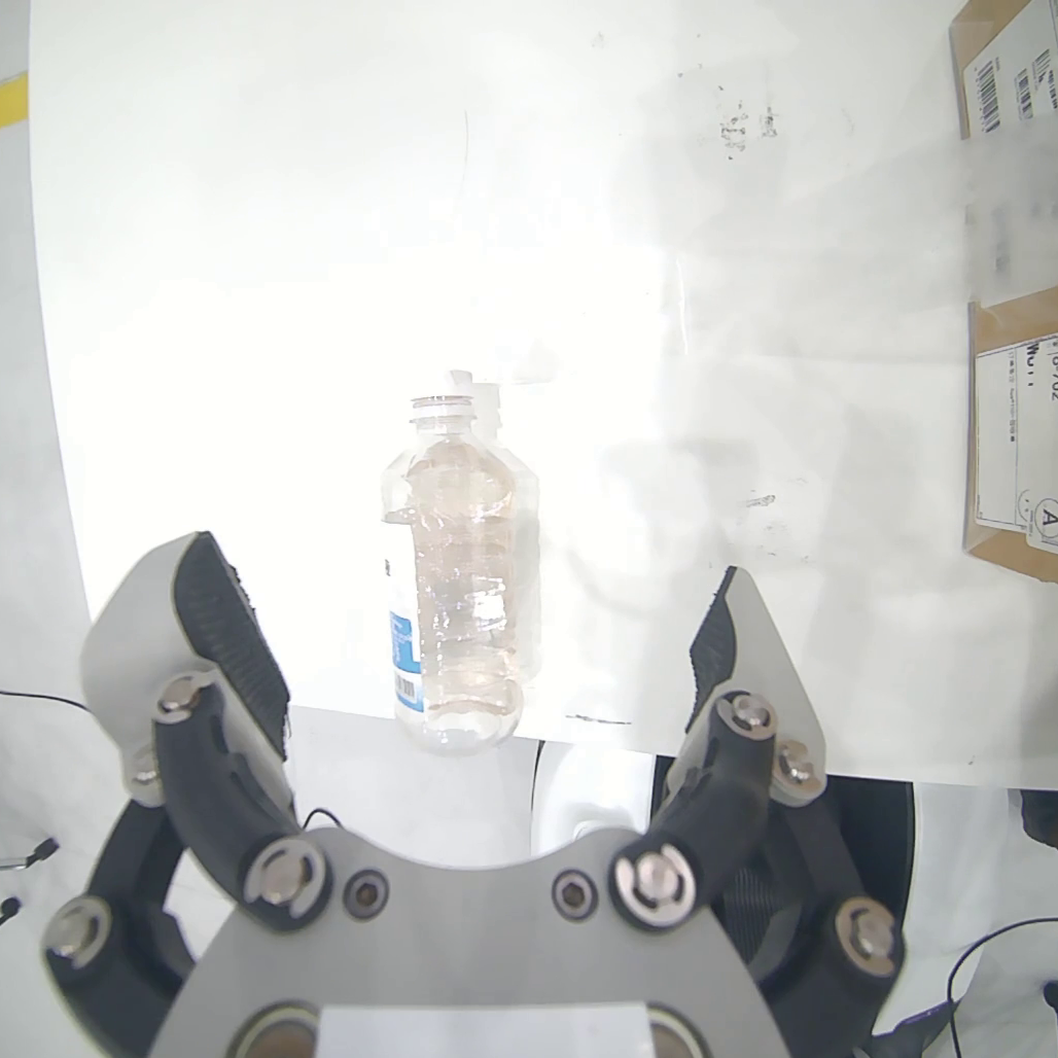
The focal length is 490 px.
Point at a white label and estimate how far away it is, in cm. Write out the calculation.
Pixel: (400, 560)
Opposite edges: (397, 524), (409, 712)
Size in pixels = √((409 − 397)² + (712 − 524)²) = 188 px
Real size ≈ 9.1 cm
Depth = focal length × real size ÷ size in pixels = 490 × 9.1 ÷ 188 = 23.7 cm
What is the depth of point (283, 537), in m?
0.298
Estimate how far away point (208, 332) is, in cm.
27.7
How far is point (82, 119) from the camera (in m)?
0.263
